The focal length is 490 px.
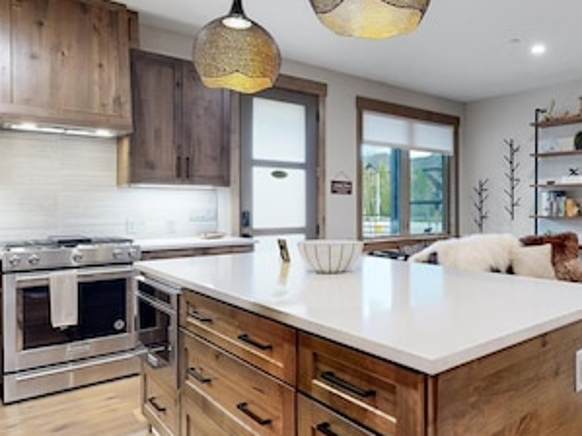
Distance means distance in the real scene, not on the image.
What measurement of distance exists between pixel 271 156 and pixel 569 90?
3703 millimetres

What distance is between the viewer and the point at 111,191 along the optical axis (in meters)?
4.32

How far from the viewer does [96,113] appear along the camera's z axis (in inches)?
151

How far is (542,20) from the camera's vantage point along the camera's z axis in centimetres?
371

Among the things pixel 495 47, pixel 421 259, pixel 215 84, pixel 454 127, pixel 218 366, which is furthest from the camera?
pixel 454 127

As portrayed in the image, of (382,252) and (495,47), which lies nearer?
(495,47)

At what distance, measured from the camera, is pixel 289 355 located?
4.70ft

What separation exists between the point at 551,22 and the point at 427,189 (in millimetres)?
3198

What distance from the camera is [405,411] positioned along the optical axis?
1.04m

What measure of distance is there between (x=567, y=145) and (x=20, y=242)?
5493 millimetres

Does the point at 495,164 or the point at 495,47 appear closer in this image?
the point at 495,47

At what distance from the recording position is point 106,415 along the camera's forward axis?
3.15 m

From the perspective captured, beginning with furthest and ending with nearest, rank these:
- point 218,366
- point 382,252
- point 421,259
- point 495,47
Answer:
point 382,252, point 495,47, point 421,259, point 218,366

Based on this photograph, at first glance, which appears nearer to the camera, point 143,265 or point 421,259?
point 143,265

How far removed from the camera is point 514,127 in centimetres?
613

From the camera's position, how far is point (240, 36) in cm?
215

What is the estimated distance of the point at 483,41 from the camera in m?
4.28

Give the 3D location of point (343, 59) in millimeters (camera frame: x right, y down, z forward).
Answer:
(584, -1652, 5014)

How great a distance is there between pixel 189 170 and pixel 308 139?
1.52 metres

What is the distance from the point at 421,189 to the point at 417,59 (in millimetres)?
2160

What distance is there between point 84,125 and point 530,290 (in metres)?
3.29

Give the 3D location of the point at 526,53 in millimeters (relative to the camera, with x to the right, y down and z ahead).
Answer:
(2394, -1664, 4551)

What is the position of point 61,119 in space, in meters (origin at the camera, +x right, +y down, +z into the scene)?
(-1.53, -0.68, 3.69)
